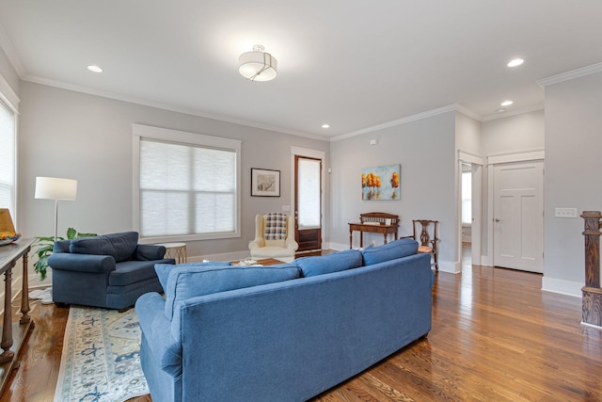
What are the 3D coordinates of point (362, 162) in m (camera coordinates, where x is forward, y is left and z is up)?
(6.23, -1.38, 0.87)

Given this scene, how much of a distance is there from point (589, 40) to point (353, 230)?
427cm

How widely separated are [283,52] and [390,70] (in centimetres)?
136

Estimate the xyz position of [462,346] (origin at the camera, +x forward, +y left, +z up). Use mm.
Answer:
(2254, -1310, -1184)

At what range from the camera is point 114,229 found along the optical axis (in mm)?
4250

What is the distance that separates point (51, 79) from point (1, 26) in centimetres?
125

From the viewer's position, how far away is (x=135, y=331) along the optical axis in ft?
8.21

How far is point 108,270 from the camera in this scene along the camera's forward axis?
293 cm

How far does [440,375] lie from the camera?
1876 mm

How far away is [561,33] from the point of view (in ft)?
8.83

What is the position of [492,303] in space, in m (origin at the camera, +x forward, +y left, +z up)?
(3.26, -2.25, -1.20)

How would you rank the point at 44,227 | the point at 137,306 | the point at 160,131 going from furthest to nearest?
the point at 160,131 > the point at 44,227 > the point at 137,306

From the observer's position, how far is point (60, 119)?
3855mm

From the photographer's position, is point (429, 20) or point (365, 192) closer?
point (429, 20)

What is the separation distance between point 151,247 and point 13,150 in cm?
202

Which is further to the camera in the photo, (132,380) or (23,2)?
(23,2)

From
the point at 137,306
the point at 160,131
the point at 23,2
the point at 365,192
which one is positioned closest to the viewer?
the point at 137,306

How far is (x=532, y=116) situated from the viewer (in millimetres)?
4707

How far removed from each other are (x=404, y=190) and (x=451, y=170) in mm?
931

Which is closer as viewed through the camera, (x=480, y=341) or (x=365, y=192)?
(x=480, y=341)

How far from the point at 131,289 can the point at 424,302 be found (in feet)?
9.67

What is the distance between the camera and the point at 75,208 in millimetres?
3955

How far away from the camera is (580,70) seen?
3.42 meters
